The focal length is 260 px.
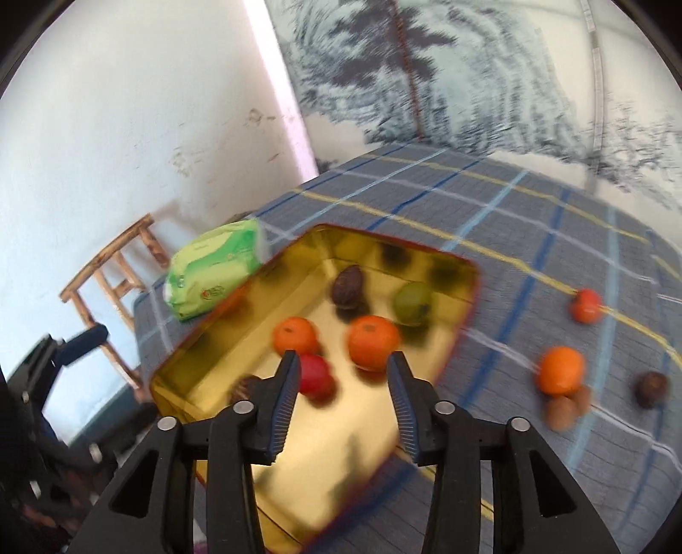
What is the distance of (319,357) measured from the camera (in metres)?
0.18

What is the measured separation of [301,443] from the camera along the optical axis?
6.40 inches

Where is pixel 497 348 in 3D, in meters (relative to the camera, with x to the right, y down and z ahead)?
(0.126, 0.048, 0.182)

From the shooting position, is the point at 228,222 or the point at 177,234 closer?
the point at 177,234

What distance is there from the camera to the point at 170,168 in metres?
0.69

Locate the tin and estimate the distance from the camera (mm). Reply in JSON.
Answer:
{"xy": [452, 261], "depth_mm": 200}

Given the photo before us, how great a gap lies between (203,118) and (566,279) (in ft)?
3.47

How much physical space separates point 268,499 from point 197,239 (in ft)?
0.94

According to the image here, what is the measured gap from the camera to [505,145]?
490 millimetres

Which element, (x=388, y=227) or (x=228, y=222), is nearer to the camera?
(x=388, y=227)

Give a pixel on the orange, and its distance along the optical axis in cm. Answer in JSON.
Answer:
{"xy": [560, 370], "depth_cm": 12.6}

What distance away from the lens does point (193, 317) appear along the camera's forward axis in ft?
0.93

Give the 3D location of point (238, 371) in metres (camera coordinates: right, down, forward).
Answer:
(-0.095, 0.076, 0.217)

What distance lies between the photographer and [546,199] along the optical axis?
320 millimetres

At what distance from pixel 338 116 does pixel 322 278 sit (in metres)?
0.75

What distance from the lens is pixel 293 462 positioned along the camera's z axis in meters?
0.15

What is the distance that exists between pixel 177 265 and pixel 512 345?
359mm

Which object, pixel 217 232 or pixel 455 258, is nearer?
pixel 455 258

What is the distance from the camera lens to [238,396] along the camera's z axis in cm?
17.1
